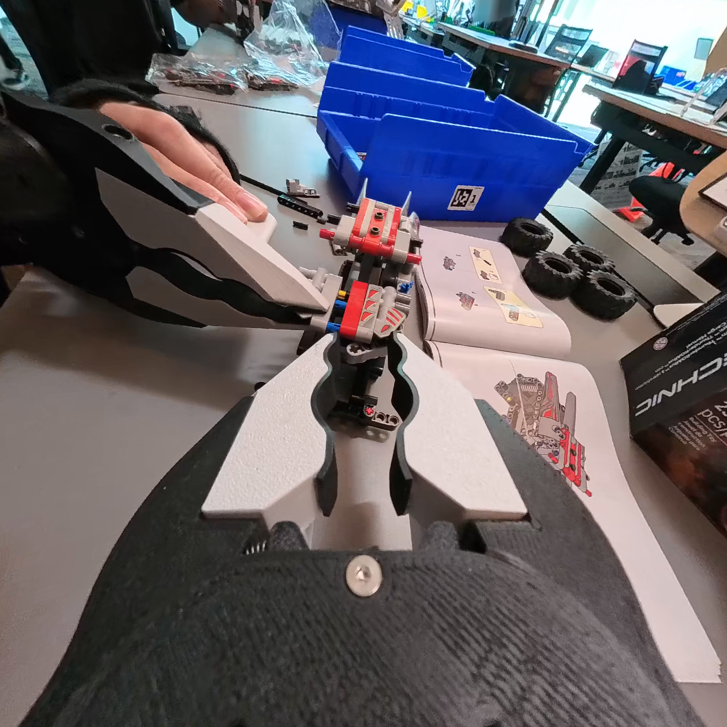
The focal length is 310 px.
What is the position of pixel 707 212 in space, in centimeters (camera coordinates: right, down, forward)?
(31.4, -13.8, 27.9)

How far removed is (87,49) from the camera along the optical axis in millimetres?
811

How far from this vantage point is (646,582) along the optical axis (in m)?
0.164

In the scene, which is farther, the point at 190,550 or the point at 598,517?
the point at 598,517

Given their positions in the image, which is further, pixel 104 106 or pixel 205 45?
pixel 205 45

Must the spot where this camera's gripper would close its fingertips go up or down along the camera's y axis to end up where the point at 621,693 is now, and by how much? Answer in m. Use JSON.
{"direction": "down", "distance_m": 0.056}

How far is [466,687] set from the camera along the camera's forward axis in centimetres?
3.9

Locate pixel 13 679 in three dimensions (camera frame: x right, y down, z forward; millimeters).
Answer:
(-122, 110, 106)

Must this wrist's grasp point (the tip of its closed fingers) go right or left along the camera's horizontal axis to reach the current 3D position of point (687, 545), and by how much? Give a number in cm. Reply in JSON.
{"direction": "right", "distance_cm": 19.3}

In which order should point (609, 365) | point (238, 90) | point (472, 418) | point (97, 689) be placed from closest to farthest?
point (97, 689)
point (472, 418)
point (609, 365)
point (238, 90)

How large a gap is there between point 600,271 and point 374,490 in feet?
1.119

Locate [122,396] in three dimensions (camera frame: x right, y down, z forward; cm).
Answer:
(-13.9, 1.9, 17.6)

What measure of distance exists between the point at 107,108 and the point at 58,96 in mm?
23

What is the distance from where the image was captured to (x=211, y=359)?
20.3 cm

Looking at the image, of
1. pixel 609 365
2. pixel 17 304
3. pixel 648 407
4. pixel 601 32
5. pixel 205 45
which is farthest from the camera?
pixel 601 32

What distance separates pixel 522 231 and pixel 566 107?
20.143ft

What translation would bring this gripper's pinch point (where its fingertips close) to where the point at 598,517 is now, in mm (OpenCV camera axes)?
(140, 106, 29)

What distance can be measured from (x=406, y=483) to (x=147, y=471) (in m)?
0.148

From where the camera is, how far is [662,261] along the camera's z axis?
1.460 ft

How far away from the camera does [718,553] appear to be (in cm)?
18.2

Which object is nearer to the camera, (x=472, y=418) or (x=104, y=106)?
(x=472, y=418)

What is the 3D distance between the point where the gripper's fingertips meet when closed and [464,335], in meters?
0.128

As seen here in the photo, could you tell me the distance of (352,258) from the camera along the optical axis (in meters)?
0.302

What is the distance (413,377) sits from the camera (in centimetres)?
10.2

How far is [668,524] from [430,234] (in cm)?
32.7

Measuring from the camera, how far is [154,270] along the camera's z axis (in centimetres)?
14.5

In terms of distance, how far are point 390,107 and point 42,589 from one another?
0.587m
